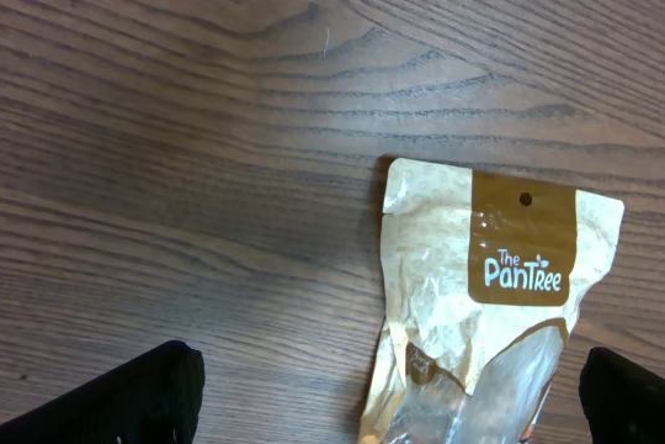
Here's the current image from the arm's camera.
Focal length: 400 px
<question>Please report the distance between the lens and the crinkled tan pouch. Give it in inches.</question>
<answer>7.9</answer>
<question>what's the side-to-side gap from the fingers to the crinkled tan pouch
Give it in inches.</question>
<answer>2.2 to the right</answer>
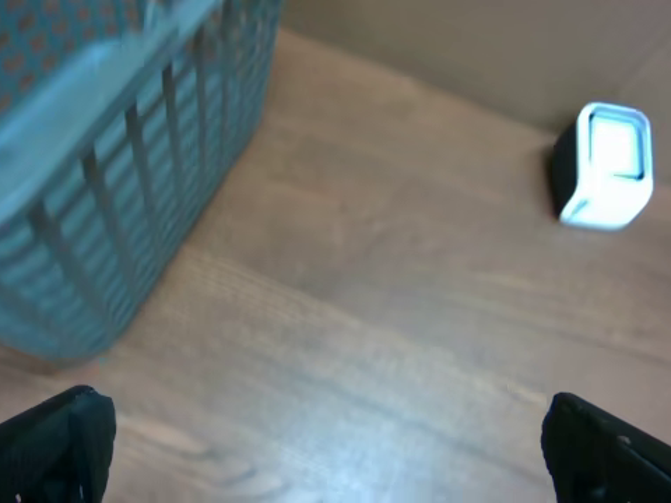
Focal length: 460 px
<question>Please report the distance between the lens and the basket @ (x=30, y=245). Give it in inches.</question>
<answer>8.1</answer>
<question>what's the side-to-side gap from the fingers to the basket @ (x=30, y=245)
Give it in inches.</question>
<answer>5.3 to the left</answer>
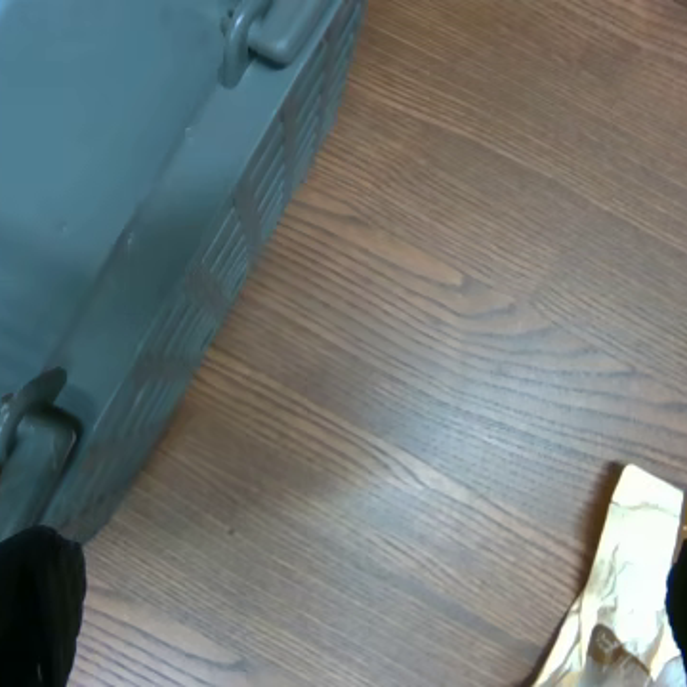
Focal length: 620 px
<question>Please report the distance between the lens and the grey basket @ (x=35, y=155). Give it in inches.</question>
<answer>15.6</answer>
<question>what's the side-to-side gap from the fingers to the crinkled tan pouch
Give it in inches.</question>
<answer>6.3 to the right</answer>
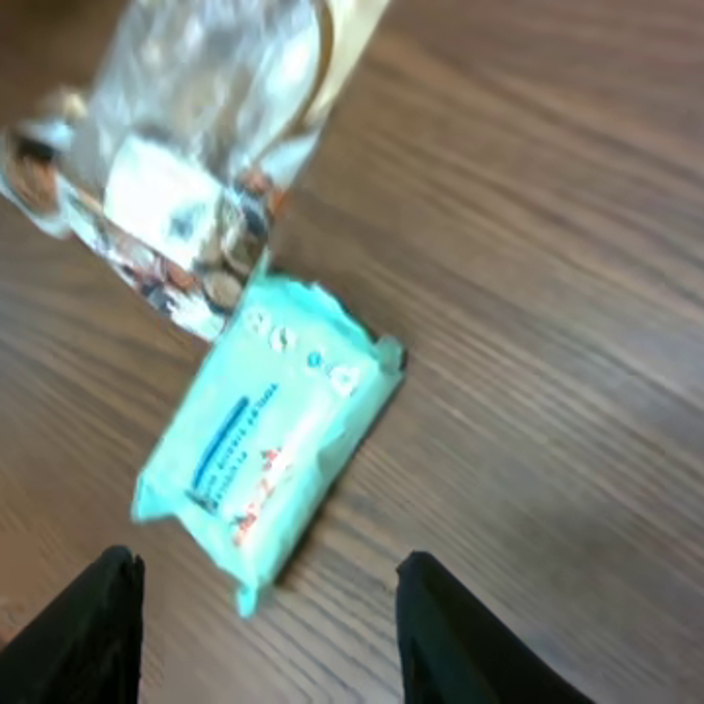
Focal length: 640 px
<question>Please report the distance between the lens and the teal packet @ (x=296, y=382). Give it in inches.</question>
<answer>9.4</answer>
